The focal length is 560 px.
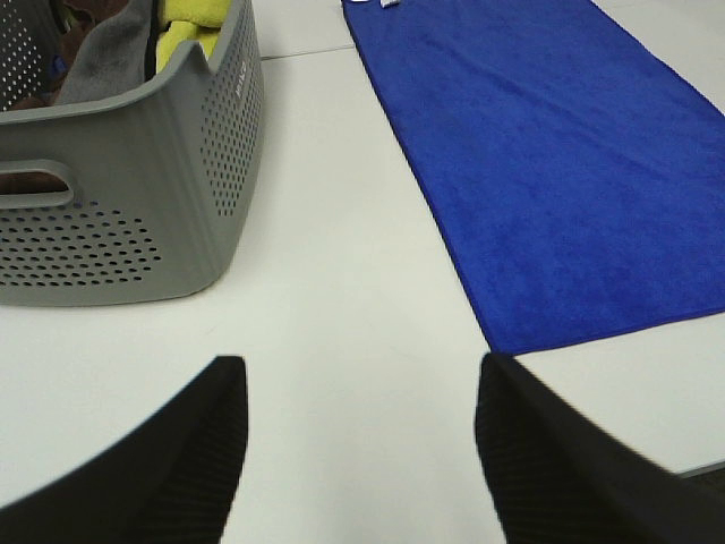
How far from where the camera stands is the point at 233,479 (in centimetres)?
11.1

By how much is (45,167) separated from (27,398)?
0.593 ft

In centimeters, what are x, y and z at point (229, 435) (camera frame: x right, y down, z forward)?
(-2.4, 3.5, 10.5)

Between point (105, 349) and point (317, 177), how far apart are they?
243 millimetres

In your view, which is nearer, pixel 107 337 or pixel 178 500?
pixel 178 500

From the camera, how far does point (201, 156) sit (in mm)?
385

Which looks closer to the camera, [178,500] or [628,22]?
[178,500]

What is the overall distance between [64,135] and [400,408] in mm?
268

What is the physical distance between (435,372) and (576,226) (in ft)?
0.636

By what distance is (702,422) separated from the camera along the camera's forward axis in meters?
0.373

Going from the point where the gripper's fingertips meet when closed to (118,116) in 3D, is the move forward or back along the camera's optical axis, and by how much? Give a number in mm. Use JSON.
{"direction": "forward", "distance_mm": 185}

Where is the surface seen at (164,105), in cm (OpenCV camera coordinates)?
(-11.3, -8.1, 32.4)

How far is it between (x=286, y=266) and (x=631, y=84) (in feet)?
1.454

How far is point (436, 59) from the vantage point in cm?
67.7

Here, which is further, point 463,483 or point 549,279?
point 549,279

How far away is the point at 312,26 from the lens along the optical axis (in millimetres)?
746

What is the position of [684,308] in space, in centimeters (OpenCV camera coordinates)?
(24.8, 4.7, 43.1)

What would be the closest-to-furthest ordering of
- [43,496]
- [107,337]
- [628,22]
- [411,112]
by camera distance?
1. [43,496]
2. [107,337]
3. [411,112]
4. [628,22]

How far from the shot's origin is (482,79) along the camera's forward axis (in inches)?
25.32

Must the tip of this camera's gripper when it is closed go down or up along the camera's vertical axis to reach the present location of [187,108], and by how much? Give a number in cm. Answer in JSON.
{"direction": "up", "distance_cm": 11.9}

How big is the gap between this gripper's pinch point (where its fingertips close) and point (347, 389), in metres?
0.285

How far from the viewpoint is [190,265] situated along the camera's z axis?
1.396 feet

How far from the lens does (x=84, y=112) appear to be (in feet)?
0.971

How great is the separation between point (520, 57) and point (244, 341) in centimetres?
47.8

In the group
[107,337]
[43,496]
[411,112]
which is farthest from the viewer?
[411,112]

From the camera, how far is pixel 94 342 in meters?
0.431

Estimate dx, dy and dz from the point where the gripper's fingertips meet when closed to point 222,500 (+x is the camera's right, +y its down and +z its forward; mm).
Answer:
(-25, 14, -18)
